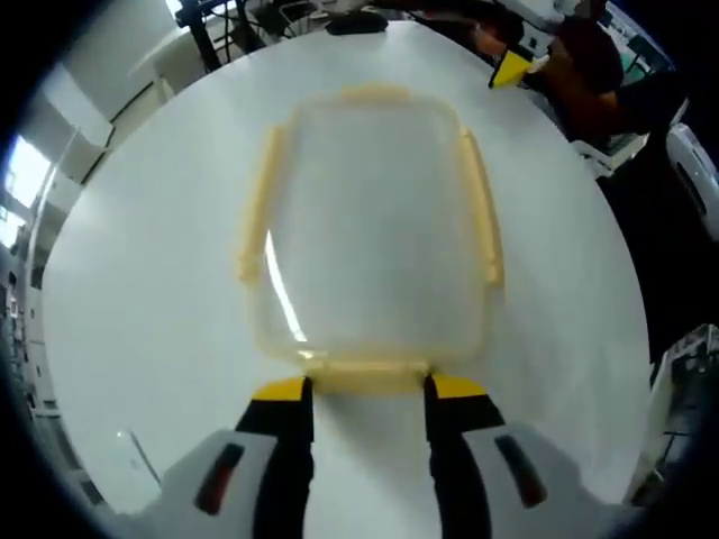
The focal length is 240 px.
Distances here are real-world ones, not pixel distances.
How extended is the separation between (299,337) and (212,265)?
80 millimetres

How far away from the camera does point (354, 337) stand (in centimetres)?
12.8

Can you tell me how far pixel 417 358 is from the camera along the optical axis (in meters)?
0.123

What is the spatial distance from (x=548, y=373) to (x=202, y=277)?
0.827 feet

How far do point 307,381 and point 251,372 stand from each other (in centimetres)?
5.1

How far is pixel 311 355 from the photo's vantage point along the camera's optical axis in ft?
0.412

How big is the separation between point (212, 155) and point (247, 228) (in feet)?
0.324

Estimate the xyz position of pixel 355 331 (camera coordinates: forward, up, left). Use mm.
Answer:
(128, -35, 5)

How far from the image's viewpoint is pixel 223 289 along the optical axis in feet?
0.447

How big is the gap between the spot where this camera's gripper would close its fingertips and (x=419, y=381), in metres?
0.035

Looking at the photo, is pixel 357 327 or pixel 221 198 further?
pixel 221 198

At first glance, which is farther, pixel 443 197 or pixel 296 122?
pixel 296 122

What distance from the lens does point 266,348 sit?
5.00 inches

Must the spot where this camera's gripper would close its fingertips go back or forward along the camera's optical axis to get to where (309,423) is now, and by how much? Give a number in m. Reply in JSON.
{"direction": "back", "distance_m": 0.046}

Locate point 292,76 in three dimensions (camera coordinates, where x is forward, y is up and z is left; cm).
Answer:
(18.9, 21.2, 8.0)

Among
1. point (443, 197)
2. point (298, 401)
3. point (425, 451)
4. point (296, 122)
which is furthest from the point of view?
point (296, 122)

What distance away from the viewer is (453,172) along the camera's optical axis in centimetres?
15.0

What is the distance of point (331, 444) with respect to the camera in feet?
0.370

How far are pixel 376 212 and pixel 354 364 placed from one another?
9.0cm

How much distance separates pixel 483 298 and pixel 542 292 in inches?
1.99

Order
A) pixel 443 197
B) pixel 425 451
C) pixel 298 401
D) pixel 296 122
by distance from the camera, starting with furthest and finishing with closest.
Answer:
pixel 296 122 → pixel 443 197 → pixel 425 451 → pixel 298 401

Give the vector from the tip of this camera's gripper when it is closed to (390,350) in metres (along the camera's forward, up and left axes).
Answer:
(0.001, 0.005, -0.017)

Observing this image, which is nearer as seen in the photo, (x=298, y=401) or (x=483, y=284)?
(x=298, y=401)

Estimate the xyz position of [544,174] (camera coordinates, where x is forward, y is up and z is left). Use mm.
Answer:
(153, 84, -159)

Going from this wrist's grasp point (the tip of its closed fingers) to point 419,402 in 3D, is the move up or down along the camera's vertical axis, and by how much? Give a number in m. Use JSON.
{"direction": "down", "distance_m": 0.026}

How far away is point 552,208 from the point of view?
0.477 ft

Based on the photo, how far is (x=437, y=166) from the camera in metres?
0.151
